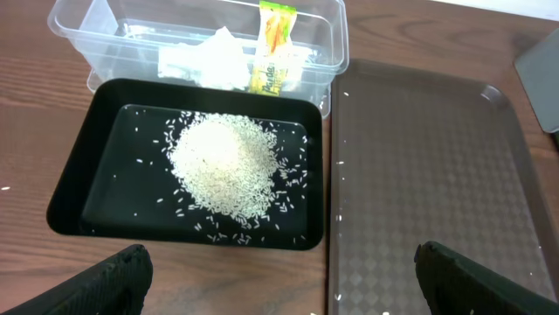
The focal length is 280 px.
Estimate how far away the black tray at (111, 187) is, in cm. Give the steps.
Real span: about 27.6 cm
Edge pixels: (70, 155), (321, 172)
Apparent span = sqrt((321 - 70)^2 + (172 - 155)^2) = 252 px
Depth = focal length * real span / apparent span = 280 * 27.6 / 252 = 30.7 cm
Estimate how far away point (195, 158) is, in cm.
35.1
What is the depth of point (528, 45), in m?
0.552
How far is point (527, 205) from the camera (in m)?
0.392
